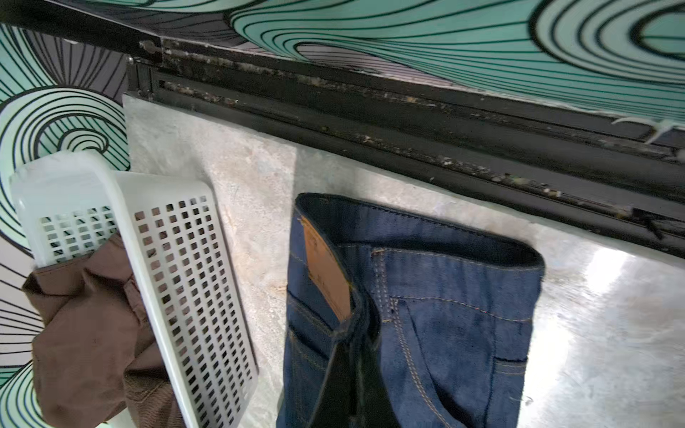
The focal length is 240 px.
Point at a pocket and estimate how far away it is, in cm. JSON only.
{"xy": [510, 370], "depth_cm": 17.2}
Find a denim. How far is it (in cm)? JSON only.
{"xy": [446, 283], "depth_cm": 17.5}
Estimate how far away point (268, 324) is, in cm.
30.1
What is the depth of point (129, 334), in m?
0.316
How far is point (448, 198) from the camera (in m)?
0.181
